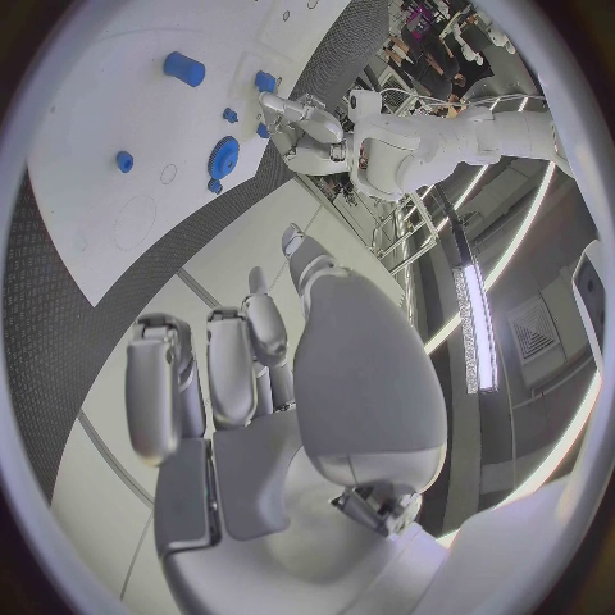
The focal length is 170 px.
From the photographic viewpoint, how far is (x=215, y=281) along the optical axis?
1.065 metres

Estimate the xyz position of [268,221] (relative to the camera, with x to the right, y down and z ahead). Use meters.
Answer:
(-0.229, -0.489, 1.149)

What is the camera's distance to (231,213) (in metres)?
0.417

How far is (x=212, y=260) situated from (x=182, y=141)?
989 millimetres

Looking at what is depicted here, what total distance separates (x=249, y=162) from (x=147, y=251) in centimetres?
24.8

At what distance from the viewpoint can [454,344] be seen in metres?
1.690

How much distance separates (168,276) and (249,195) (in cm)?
28.4

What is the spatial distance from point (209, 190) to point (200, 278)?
0.923m

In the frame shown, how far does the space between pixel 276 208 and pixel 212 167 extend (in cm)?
103.8

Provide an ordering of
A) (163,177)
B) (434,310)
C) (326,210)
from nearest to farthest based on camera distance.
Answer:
1. (163,177)
2. (326,210)
3. (434,310)

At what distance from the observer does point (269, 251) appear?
3.876 ft

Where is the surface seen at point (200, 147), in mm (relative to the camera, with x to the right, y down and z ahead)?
(-135, -172, 170)

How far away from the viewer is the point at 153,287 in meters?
0.260

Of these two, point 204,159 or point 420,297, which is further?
point 420,297

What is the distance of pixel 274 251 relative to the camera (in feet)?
3.894

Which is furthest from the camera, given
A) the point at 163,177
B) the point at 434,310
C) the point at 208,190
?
the point at 434,310

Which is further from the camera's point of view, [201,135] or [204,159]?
[204,159]

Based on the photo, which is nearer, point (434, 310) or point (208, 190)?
point (208, 190)

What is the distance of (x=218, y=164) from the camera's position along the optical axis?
0.698 feet

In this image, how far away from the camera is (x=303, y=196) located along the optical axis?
1226 millimetres

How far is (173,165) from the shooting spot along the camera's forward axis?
14.9cm

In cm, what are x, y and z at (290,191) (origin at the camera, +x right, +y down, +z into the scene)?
(-8.0, -69.7, 118.4)

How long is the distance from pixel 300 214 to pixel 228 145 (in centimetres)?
109.7
